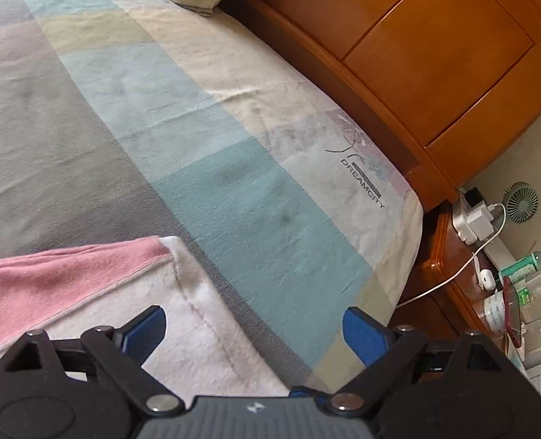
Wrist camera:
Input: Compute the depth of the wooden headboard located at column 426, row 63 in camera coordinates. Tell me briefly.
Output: Roughly 52.1 cm.
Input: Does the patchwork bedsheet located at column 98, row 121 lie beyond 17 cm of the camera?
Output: yes
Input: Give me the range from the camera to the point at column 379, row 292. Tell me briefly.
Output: The depth is 38.0 cm.
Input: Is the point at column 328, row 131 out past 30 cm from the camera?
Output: yes
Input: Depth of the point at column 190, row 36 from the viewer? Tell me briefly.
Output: Its depth is about 47.8 cm.
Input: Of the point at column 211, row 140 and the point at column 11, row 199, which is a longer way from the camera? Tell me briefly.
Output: That would be the point at column 211, row 140.
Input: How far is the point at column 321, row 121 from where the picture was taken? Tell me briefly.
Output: Maybe 53.6 cm.
